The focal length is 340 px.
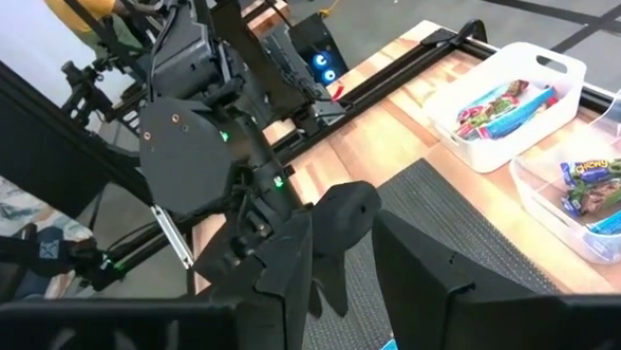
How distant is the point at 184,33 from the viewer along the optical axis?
12.47 inches

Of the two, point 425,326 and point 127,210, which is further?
point 127,210

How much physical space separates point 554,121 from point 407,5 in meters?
2.72

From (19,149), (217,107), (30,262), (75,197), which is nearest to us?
(217,107)

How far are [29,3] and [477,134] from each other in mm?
3689

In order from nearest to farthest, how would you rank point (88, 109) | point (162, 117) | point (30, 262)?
1. point (162, 117)
2. point (30, 262)
3. point (88, 109)

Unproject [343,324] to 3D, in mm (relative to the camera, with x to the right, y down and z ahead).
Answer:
(47, 207, 480)

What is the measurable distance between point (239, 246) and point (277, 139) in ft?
2.00

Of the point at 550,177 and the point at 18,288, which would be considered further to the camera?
the point at 18,288

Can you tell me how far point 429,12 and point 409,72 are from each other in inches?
87.15

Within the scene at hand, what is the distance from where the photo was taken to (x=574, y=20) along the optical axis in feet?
5.92

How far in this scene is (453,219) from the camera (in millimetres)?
497

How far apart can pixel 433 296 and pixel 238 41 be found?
55.6 cm

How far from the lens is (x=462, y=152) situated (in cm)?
52.4

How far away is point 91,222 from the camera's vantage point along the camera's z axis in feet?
9.94

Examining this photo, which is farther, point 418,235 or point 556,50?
point 556,50

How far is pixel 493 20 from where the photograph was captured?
214.3 cm

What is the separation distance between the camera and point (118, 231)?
2.69 m

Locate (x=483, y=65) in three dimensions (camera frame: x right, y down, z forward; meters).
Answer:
(0.281, -0.179, 0.546)

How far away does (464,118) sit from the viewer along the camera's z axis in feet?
1.87

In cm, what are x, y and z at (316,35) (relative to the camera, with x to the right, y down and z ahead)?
(3.6, -84.5, 205.8)

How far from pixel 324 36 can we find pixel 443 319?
2.12 m

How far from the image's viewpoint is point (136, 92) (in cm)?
173.2
